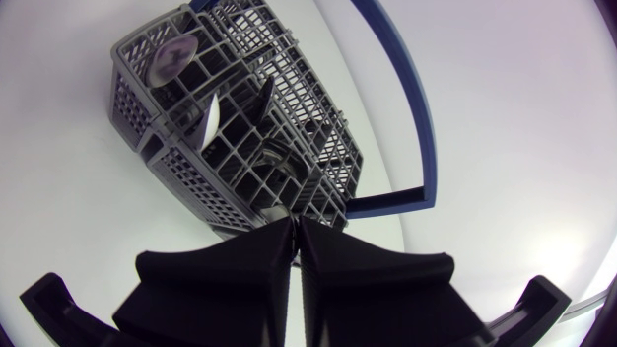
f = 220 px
<question>i need the depth for the point at (343,11)
Answer in a sentence.</question>
<answer>The distance from the camera to the point at (343,11) is 47.2 cm.</answer>
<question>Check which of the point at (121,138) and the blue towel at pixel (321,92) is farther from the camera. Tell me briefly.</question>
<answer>No blue towel in view, so I can't say.</answer>
